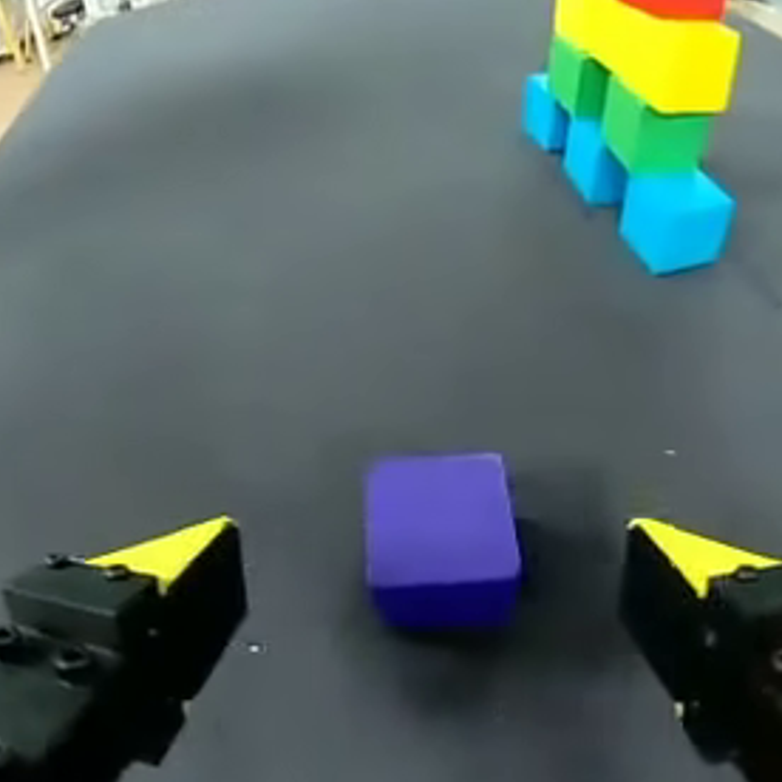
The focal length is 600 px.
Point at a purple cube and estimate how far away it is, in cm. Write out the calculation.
Pixel: (440, 508)
Opposite edges: (366, 541), (517, 541)
Size in the image = 517 - 366 = 151 px
Real size ≈ 2.9 cm
Depth = focal length * real size / size in the image = 600 * 2.9 / 151 = 11.5 cm
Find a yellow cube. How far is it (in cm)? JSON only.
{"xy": [678, 66], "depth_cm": 17.9}
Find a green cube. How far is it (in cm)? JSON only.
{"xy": [658, 145], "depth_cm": 20.4}
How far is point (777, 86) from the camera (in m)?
0.373
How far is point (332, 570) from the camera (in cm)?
13.6
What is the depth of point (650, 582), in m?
0.094
